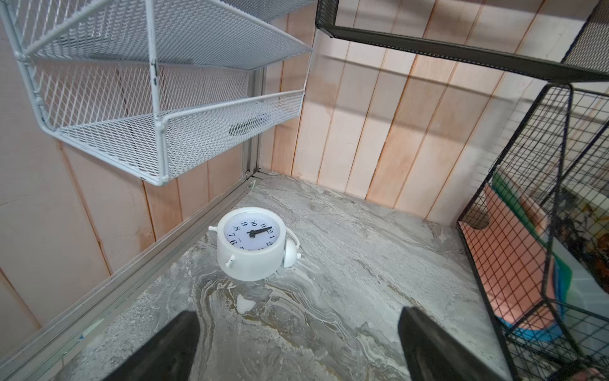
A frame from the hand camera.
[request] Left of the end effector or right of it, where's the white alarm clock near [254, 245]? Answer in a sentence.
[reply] For alignment with the white alarm clock near [254, 245], the direction of travel is left.
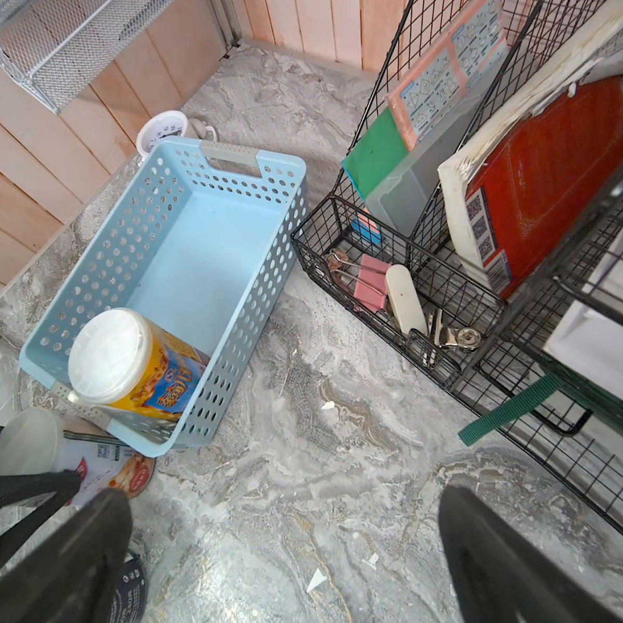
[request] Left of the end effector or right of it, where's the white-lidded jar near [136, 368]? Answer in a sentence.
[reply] For alignment with the white-lidded jar near [136, 368], the direction of travel is left.
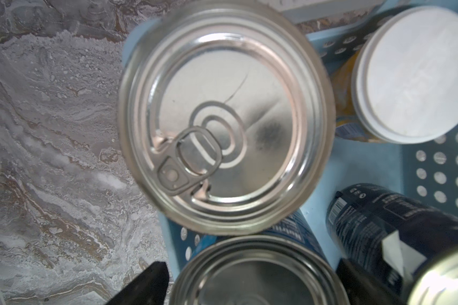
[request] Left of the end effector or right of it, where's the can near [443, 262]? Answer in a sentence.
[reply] For alignment with the can near [443, 262], the direction of travel is right.
